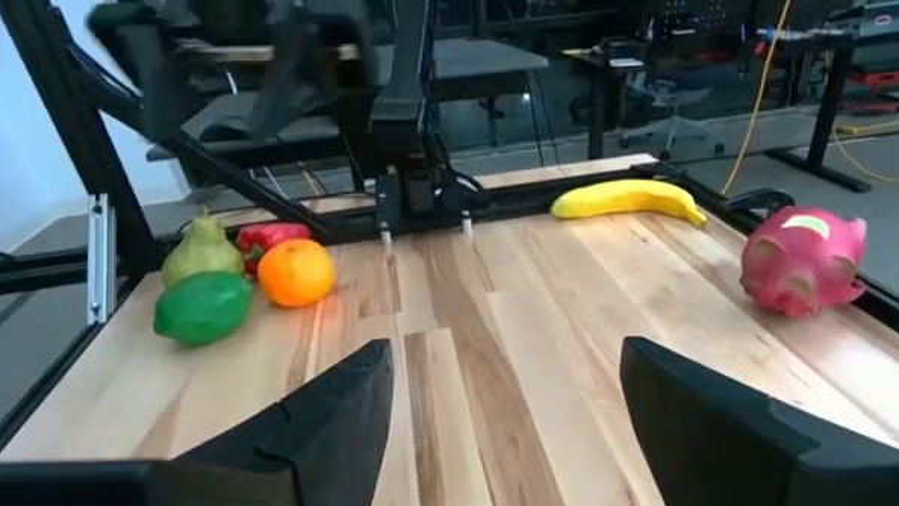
Input: What left-right shift would put the TCP in line with the pink dragon fruit at (807, 244)?
Output: For the pink dragon fruit at (807, 244): 10.3in right.
Input: Please tell me the depth of the pink dragon fruit at (807, 244) as seen from the camera.
Output: Depth: 15.5in.
Input: Along the line the hand is pointing, how far ahead of the fingertips does the green fruit at (205, 305) lie?
Output: Something like 12.4in.
